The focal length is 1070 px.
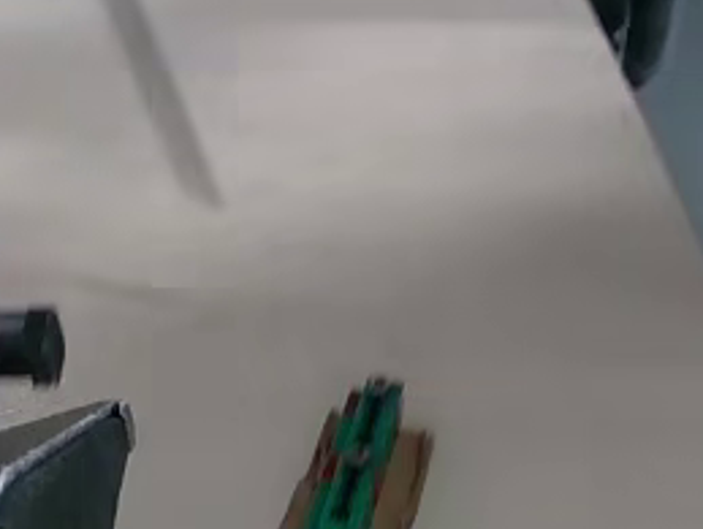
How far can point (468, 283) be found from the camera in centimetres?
28.8

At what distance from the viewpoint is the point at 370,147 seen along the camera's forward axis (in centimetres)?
33.5

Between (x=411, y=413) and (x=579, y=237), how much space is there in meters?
0.082

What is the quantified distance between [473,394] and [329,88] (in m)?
0.140

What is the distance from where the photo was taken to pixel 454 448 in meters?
0.244

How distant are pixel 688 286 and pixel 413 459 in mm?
97

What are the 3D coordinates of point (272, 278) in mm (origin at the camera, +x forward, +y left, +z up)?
(290, 21, -4)

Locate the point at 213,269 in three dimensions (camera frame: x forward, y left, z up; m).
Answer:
(0.293, 0.037, -0.002)

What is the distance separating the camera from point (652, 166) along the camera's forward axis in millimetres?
327

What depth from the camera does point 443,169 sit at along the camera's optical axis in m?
0.327

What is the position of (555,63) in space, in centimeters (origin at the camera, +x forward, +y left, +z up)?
(37.0, -7.0, 6.8)

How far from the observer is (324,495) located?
8.87 inches

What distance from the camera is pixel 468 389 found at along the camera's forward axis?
258mm

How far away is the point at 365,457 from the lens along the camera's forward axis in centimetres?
22.4

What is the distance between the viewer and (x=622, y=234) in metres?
0.302
